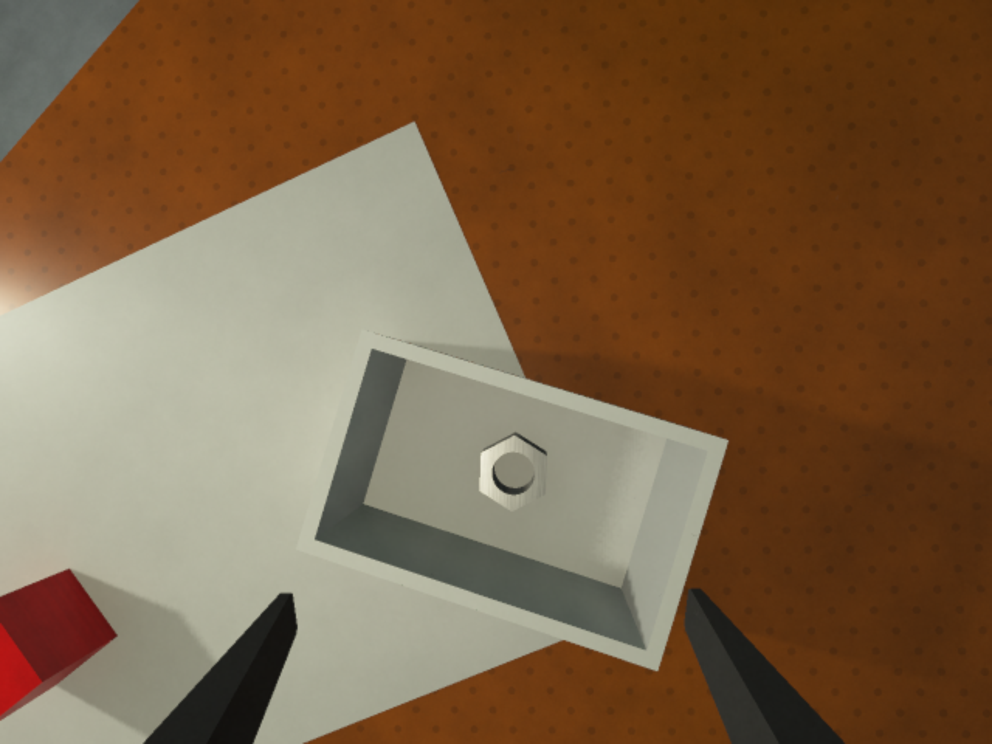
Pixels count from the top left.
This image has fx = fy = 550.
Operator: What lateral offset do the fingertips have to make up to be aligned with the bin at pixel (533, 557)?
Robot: 2.7 cm right
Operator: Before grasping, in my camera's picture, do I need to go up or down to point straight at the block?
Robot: down
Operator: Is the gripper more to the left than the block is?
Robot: no
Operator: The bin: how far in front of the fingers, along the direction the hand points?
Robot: 16.0 cm
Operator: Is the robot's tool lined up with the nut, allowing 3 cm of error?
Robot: no
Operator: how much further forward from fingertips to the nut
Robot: 15.9 cm
